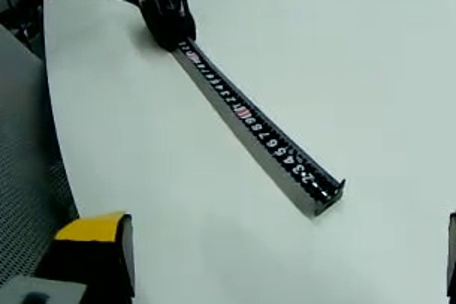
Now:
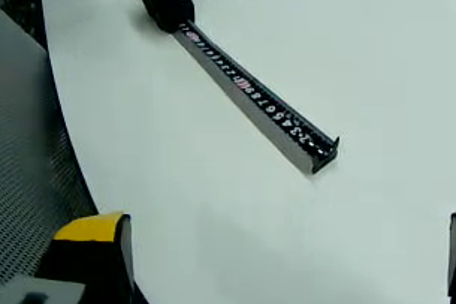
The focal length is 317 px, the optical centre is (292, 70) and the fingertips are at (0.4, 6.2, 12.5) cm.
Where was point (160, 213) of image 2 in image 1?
[160, 230]
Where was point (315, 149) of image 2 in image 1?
[319, 191]
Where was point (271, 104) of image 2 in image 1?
[273, 137]
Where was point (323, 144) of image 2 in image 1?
[328, 185]
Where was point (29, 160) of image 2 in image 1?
[22, 177]
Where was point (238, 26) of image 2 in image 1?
[240, 38]
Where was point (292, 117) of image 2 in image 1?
[295, 153]
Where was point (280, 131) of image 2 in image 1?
[281, 168]
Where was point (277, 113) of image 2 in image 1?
[279, 148]
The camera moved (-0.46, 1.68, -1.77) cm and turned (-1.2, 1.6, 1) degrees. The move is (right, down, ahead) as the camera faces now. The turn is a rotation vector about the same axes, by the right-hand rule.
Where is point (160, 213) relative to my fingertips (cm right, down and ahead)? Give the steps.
Match in image 1: (160, 230)
Lens distortion: too large to triangulate
Depth by eye ≈ 19.1 cm
Right of the camera ≈ -9.2 cm
Down from the camera ≈ 10.0 cm
From the fingertips = (right, down, depth) - fingertips = (-9.2, 10.0, 19.1) - (0.4, 6.2, 12.5) = (-9.6, 3.8, 6.6) cm
Between the fingers? no
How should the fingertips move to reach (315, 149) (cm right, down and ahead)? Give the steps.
Match in image 1: (319, 191)
Lens distortion: too large to triangulate
Depth by eye ≈ 21.8 cm
Right of the camera ≈ 1.6 cm
Down from the camera ≈ 5.6 cm
From the fingertips = (right, down, depth) - fingertips = (1.6, 5.6, 21.8) - (0.4, 6.2, 12.5) = (1.2, -0.6, 9.3) cm
Between the fingers? no
